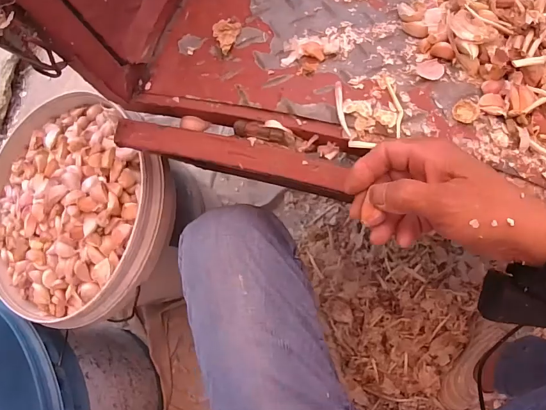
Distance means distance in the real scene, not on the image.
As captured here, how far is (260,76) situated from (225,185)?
1.545 feet

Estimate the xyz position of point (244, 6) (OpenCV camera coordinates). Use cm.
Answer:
(-3.3, -21.1, 38.3)

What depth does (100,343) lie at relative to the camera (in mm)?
605

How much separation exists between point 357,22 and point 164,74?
19.5 centimetres

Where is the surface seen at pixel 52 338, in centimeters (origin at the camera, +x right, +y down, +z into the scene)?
(-31.6, 17.5, 47.1)

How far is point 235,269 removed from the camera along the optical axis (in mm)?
352

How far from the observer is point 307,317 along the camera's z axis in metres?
0.38

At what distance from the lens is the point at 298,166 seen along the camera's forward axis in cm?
32.7

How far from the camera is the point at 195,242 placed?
0.37 meters

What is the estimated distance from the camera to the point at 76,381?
0.47 m

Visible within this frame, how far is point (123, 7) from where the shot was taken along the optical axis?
1.023 ft

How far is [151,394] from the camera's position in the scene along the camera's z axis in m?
0.67

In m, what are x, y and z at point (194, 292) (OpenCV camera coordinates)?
(-0.075, 0.081, 0.364)

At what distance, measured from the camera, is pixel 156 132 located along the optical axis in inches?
13.74
